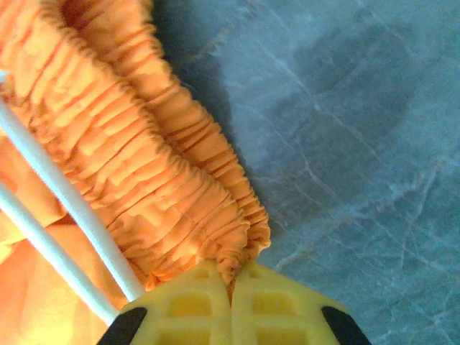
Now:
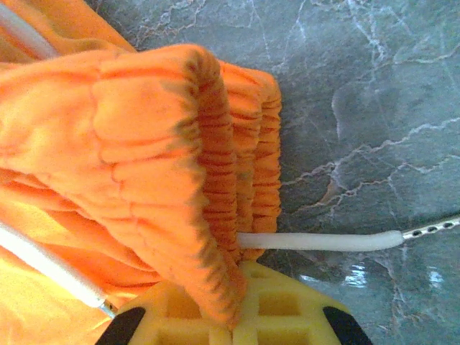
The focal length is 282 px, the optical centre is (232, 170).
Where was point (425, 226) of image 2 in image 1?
out of view
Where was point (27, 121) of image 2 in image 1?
out of view
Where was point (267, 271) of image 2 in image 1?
on the gripper
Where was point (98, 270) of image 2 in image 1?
out of view
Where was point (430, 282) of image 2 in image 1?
out of view
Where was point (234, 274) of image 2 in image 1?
moved
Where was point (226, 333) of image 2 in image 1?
moved
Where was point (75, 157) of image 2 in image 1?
out of view
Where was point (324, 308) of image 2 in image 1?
on the gripper
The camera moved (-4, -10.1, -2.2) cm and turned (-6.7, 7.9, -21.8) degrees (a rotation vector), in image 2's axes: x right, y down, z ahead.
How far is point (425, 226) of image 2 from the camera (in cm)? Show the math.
Match in image 1: out of view, so can't triangulate
Estimated depth ≈ 7.9 cm
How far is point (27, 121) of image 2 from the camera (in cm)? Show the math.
Match in image 1: out of view, so can't triangulate
Estimated depth ≈ 5.5 cm
